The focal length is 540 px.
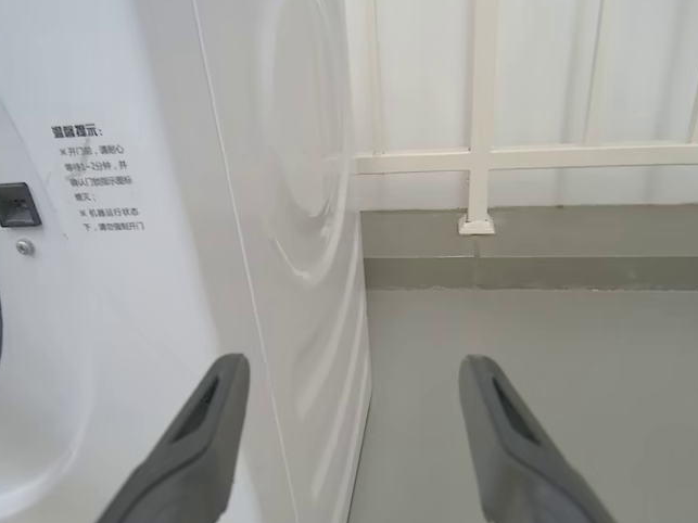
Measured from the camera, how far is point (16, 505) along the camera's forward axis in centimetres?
35.3

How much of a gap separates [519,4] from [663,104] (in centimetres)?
35.7

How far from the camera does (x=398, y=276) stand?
1.140 meters

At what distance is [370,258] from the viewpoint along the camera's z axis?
1.136m

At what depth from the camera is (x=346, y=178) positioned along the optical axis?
2.009ft

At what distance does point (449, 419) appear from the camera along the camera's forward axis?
0.768 meters

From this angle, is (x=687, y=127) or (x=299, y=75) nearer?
(x=299, y=75)

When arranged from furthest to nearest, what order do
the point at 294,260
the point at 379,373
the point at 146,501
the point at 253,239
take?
the point at 379,373
the point at 294,260
the point at 253,239
the point at 146,501

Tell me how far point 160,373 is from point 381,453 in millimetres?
515

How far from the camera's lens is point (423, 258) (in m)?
1.114

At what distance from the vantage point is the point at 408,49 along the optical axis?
116.9cm

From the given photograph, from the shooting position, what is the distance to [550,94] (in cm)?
116.4

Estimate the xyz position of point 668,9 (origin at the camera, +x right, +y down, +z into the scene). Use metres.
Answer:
(0.605, -0.478, 1.068)

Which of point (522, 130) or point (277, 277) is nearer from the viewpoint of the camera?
point (277, 277)

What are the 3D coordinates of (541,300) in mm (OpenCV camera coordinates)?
(381, 78, 1068)

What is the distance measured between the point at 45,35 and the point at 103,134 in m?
0.039

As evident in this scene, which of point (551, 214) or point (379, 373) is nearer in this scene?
point (379, 373)

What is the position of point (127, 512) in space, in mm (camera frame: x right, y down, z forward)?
(-29, 33, 65)

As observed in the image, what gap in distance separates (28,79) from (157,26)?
0.056 m

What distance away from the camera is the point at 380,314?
107.0cm

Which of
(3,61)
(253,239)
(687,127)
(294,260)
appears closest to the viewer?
(3,61)

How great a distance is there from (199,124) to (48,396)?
202mm

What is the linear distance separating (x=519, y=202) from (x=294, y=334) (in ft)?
3.421
